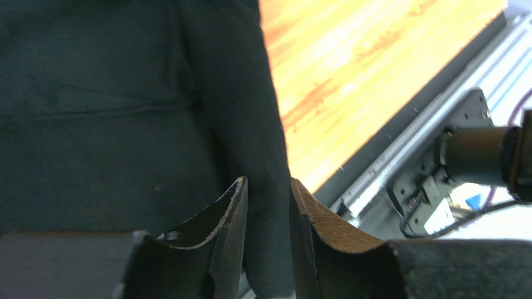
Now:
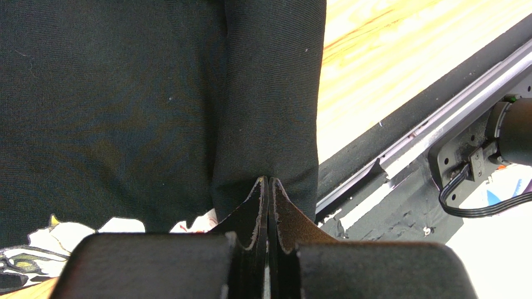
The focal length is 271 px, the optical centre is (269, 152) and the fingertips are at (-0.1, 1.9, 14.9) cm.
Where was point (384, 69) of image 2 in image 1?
[334, 127]
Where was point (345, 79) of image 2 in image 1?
[301, 142]
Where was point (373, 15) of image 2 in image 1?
[316, 87]
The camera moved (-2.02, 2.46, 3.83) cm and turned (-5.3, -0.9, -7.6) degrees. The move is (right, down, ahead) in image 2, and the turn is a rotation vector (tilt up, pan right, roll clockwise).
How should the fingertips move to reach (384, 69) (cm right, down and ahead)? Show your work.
In image 1: (334, 127)
Lens distortion: small
Corrected for the turn = (334, 127) rotated by (5.3, 0.9, 7.6) degrees = (344, 111)
Disparity in y = 111 - 69 = 42 px
Pixels from centre = 111 - 152 = -41 px
Depth = (focal length · move down - pixels from centre · move ahead) / disparity = (271 · 2.46 - (-41) · 3.83) / 42 = (666.66 - (-157.03)) / 42 = 823.69 / 42 = 19.6 cm
Right of the camera = (x - centre x) · depth / focal length = (384 - 269) · 19.6 / 271 = 8.3 cm
Down from the camera = (y - centre y) · depth / focal length = (69 - 152) · 19.6 / 271 = -6.0 cm
Offset = (right, down, depth) - fingertips = (8.3, -6.0, 19.6) - (-0.1, 1.9, 14.9) = (8.4, -7.9, 4.7) cm
Between the fingers? no
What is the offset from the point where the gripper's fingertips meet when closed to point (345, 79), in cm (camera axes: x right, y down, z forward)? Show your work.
In image 1: (301, 142)
Lens distortion: small
Corrected for the turn = (301, 142) rotated by (5.3, 0.9, 7.6) degrees = (308, 121)
Disparity in y = 121 - 79 = 42 px
Pixels from centre = 121 - 152 = -31 px
Depth = (focal length · move down - pixels from centre · move ahead) / disparity = (271 · 2.46 - (-31) · 3.83) / 42 = (666.66 - (-118.73)) / 42 = 785.39 / 42 = 18.7 cm
Right of the camera = (x - centre x) · depth / focal length = (345 - 269) · 18.7 / 271 = 5.2 cm
Down from the camera = (y - centre y) · depth / focal length = (79 - 152) · 18.7 / 271 = -5.0 cm
Offset = (right, down, depth) - fingertips = (5.2, -5.0, 18.7) - (-0.1, 1.9, 14.9) = (5.3, -6.9, 3.8) cm
Between the fingers? no
